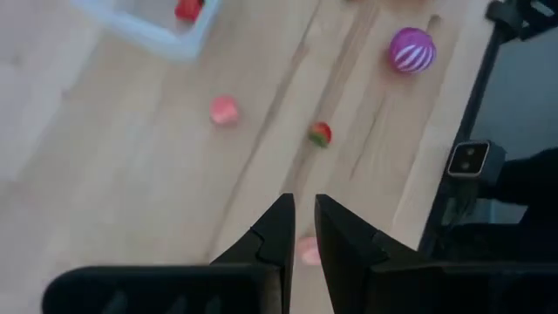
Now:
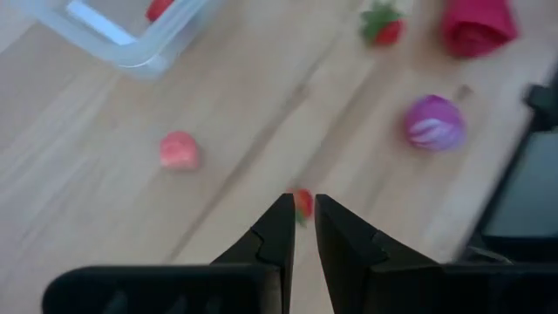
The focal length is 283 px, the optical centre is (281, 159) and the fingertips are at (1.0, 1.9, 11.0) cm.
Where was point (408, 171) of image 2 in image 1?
[398, 95]
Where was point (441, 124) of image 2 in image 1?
[417, 48]
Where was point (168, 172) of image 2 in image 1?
[218, 128]
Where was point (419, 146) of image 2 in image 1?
[404, 71]
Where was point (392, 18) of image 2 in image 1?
out of view
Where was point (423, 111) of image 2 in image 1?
[401, 41]
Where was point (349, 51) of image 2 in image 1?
[334, 7]
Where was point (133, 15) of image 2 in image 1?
[165, 13]
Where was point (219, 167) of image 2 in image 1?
[253, 120]
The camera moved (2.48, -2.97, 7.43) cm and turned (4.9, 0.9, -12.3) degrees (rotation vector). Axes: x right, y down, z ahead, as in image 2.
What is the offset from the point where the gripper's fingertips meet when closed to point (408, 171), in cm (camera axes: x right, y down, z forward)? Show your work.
Same point in image 1: (398, 95)
Lens distortion: small
With the camera's turn undone = (398, 95) rotated by (-4.9, -0.9, 12.3) degrees = (400, 145)
Shift in y = 145 − 171 = -26 px
Pixels from centre = 145 − 159 = -14 px
Depth = (focal length × move down − pixels from centre × move ahead) / shift = (283 × (-2.97) − (-14) × 7.43) / (-26) = (-840.51 − (-104.02)) / (-26) = -736.49 / (-26) = 28.3 cm
Right of the camera = (x − centre x) × depth / focal length = (408 − 281) × 28.3 / 283 = 12.7 cm
Down from the camera = (y − centre y) × depth / focal length = (171 − 159) × 28.3 / 283 = 1.2 cm
From the fingertips = (right, down, depth) − fingertips = (12.7, 1.2, 28.3) − (1.0, 1.9, 11.0) = (11.7, -0.7, 17.3) cm
Between the fingers? no
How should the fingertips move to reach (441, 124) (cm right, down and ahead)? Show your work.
Same point in image 1: (417, 48)
Lens distortion: small
With the camera's turn undone = (417, 48) rotated by (-4.9, -0.9, 12.3) degrees = (426, 105)
Shift in y = 105 − 124 = -19 px
Pixels from centre = 105 − 159 = -54 px
Depth = (focal length × move down − pixels from centre × move ahead) / shift = (283 × (-2.97) − (-54) × 7.43) / (-19) = (-840.51 − (-401.22)) / (-19) = -439.29 / (-19) = 23.1 cm
Right of the camera ≈ 13.2 cm
Down from the camera ≈ -2.9 cm
From the fingertips = (right, down, depth) − fingertips = (13.2, -2.9, 23.1) − (1.0, 1.9, 11.0) = (12.2, -4.8, 12.1) cm
Between the fingers? no
